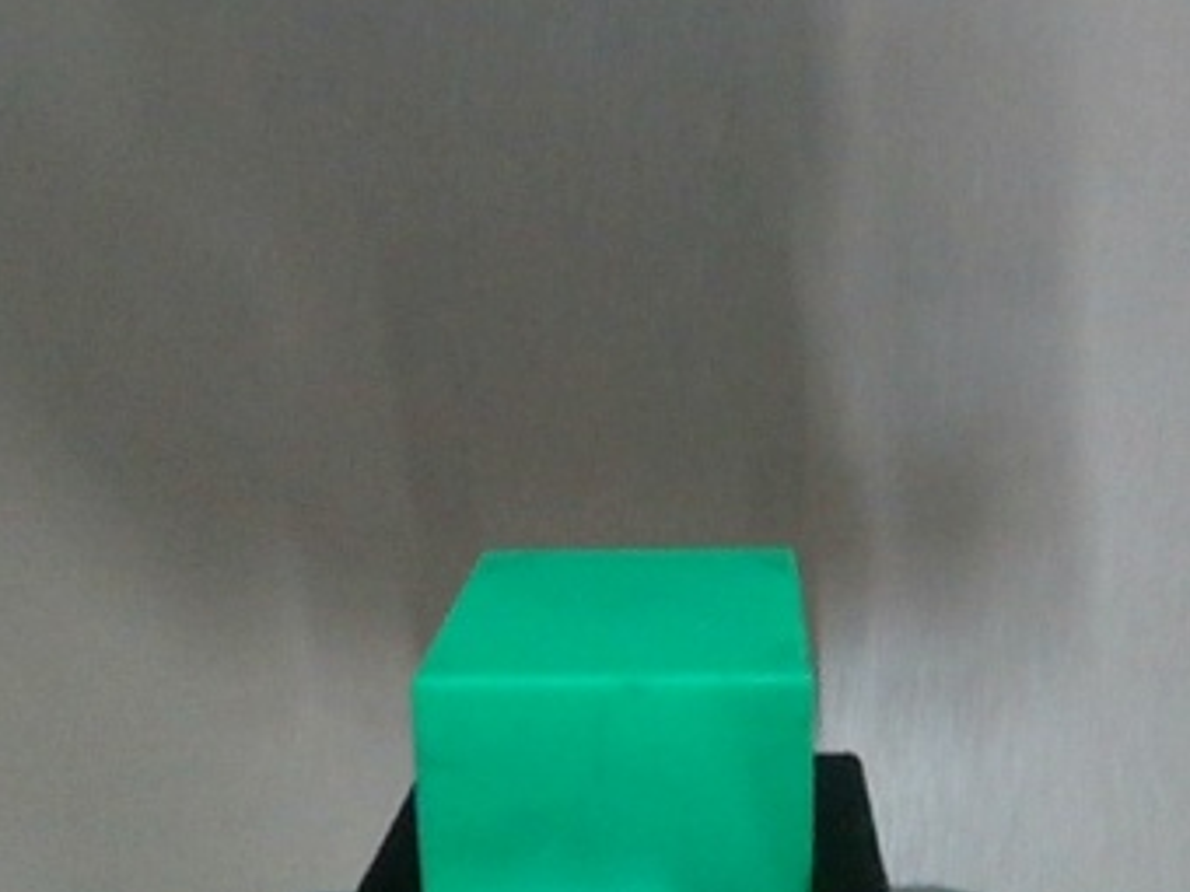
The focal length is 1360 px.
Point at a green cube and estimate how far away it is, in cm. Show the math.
Position in the image: (607, 697)
Endpoints: (418, 790), (810, 790)
Size in the image = 810 - 418 = 392 px
True size ≈ 3.4 cm
Distance = focal length · true size / size in the image = 1360 · 3.4 / 392 = 11.8 cm
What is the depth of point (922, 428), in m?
0.172
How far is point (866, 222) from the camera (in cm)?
16.9
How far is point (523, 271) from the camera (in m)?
0.169
